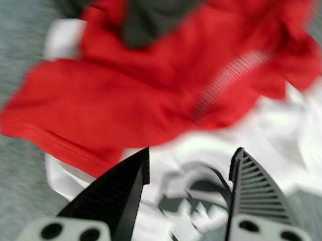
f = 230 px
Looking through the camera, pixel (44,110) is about 20.1 centimetres away.
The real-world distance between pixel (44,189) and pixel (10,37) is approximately 16.0 centimetres.
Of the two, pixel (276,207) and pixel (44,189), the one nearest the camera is pixel (276,207).
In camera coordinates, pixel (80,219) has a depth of 7.9 centimetres.
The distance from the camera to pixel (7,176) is 22.9 centimetres.
